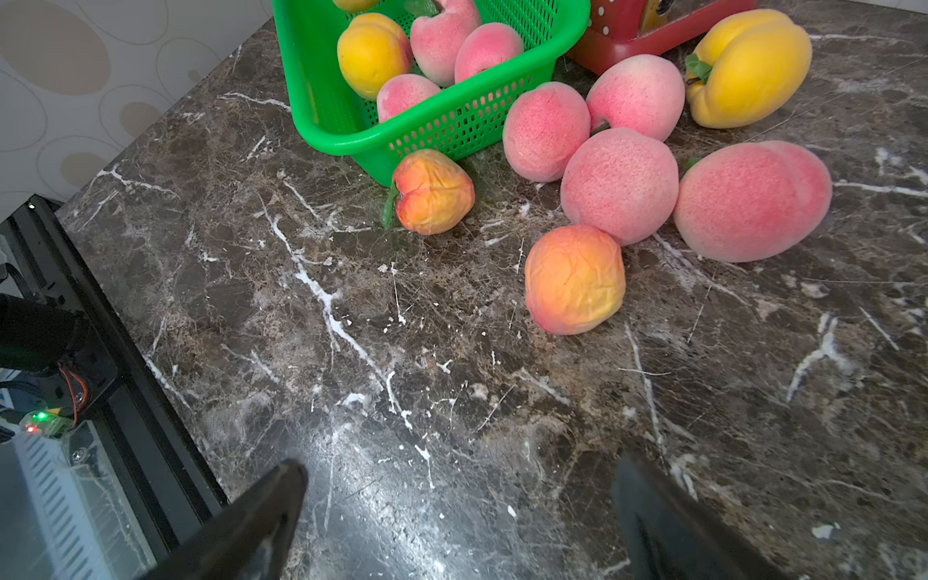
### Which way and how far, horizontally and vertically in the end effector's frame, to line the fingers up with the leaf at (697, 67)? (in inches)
7.6 in right / 4.7 in up

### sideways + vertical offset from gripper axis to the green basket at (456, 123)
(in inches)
0.3 in left / 3.1 in up

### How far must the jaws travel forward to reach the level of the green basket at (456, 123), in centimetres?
25.9 cm

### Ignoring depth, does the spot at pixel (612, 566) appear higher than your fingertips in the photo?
nope

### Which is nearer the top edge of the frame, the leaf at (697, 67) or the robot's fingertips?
the leaf at (697, 67)

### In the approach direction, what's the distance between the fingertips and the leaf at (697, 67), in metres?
0.258 m

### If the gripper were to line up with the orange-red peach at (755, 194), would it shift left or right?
right

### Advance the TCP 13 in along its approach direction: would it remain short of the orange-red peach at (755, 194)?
nope

